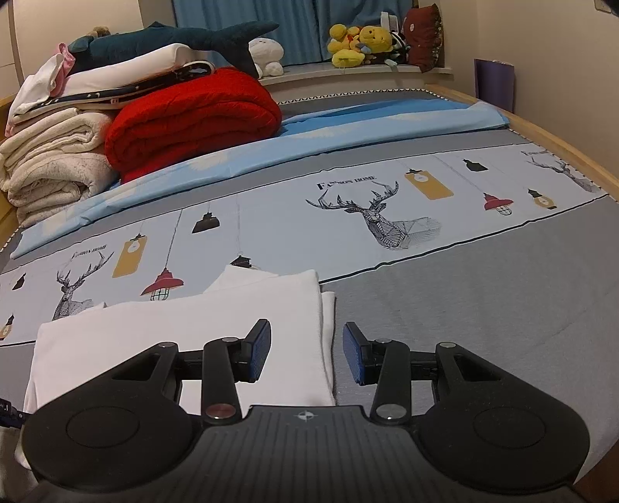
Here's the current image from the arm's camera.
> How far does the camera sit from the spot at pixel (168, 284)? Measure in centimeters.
42.0 centimeters
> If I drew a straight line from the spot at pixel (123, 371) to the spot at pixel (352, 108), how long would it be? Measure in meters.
1.122 meters
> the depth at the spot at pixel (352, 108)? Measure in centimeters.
98.8 centimeters
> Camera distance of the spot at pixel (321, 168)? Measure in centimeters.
64.6 centimeters
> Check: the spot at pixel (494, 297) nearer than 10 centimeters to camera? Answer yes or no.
No
